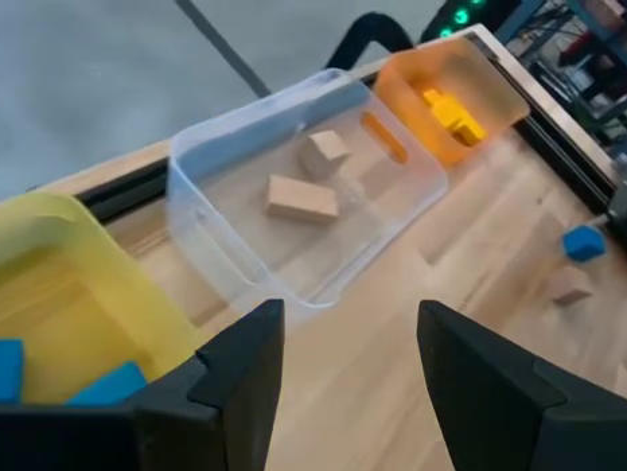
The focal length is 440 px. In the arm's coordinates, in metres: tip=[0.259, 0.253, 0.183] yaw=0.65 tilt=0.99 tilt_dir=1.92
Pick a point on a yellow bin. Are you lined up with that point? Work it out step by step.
Yellow bin: pixel (49, 288)
Going straight down, the gripper lands at: (200, 440)
Error right in the image ≈ -0.103 m
Error up in the image ≈ 0.076 m
Image right, in the arm's axes = (cos(yaw), sin(yaw)) = (cos(0.65), sin(0.65)) = (0.796, 0.605)
Image up, in the arm's axes = (-sin(yaw), cos(yaw)) = (-0.605, 0.796)
Move = error right × image right + error up × image up = -0.103 × (0.796, 0.605) + 0.076 × (-0.605, 0.796) = (-0.128, -0.002) m
Goal = tip + move = (0.259, 0.253) + (-0.128, -0.002) = (0.131, 0.251) m
Distance to move = √((-0.128)² + (-0.002)²) = 0.128 m
Lined up (within 0.02 m)? 0.128 ≥ 0.02, so no
